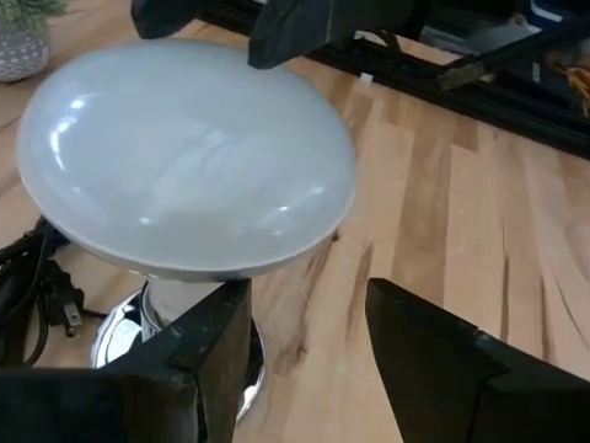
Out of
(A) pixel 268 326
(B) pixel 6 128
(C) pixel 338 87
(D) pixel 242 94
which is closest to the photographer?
(D) pixel 242 94

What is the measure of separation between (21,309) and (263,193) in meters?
0.190

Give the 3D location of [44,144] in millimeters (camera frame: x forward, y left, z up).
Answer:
(93, 62, 19)

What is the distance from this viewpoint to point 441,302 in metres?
0.315

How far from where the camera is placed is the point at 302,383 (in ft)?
0.800

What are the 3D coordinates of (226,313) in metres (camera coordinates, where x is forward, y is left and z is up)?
(0.080, 0.014, -0.019)

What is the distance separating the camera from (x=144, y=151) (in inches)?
3.77

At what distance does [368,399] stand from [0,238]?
0.265 meters

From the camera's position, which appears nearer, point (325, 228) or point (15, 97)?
point (325, 228)

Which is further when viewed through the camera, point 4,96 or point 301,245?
point 4,96

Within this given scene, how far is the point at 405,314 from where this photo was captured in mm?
82

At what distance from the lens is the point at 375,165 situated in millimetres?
413

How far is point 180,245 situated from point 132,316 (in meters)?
0.168

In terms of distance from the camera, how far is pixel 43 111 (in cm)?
9.9

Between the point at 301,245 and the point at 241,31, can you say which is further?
the point at 241,31

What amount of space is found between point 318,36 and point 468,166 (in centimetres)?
36.6

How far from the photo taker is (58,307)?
0.219 meters

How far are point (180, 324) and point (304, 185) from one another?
0.160ft

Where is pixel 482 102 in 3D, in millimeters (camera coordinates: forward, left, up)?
(518, -232, 148)

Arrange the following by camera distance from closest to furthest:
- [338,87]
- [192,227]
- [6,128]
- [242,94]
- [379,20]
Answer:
1. [192,227]
2. [242,94]
3. [379,20]
4. [6,128]
5. [338,87]

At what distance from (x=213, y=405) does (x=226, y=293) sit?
1.12 inches

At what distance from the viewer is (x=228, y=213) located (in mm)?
94

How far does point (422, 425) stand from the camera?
0.075 m
